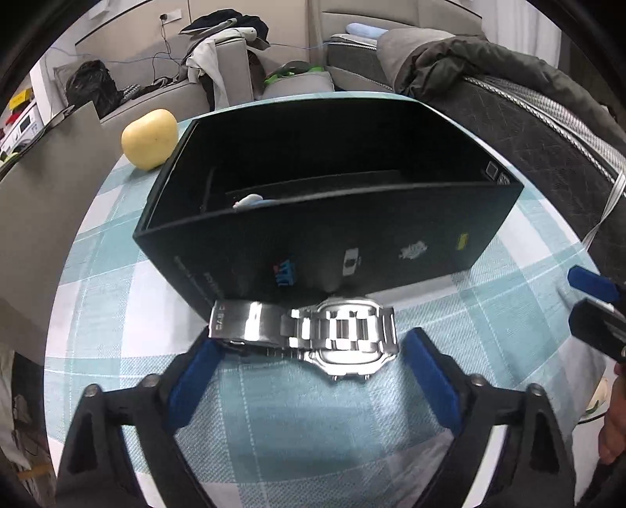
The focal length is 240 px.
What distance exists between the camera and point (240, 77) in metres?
0.884

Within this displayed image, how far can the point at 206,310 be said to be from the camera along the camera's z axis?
111 millimetres

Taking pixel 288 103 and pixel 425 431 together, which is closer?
pixel 425 431

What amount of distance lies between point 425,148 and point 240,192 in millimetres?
153

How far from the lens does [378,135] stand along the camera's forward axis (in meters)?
0.166

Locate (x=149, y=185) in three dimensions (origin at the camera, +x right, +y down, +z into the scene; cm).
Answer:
(-18.2, -9.1, 21.2)

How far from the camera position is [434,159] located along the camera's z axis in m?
0.151

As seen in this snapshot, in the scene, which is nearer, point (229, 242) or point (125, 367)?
point (229, 242)

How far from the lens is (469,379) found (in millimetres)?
66

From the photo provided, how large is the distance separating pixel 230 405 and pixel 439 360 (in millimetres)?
96

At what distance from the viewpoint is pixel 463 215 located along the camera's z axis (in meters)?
0.090

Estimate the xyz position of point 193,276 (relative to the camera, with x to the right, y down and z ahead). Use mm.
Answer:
(-48, 4, 88)

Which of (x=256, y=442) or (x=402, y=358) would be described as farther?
(x=402, y=358)

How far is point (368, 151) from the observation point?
17.8 cm

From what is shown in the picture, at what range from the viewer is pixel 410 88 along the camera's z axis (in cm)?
56.0

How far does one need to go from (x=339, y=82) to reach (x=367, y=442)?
5.405 feet

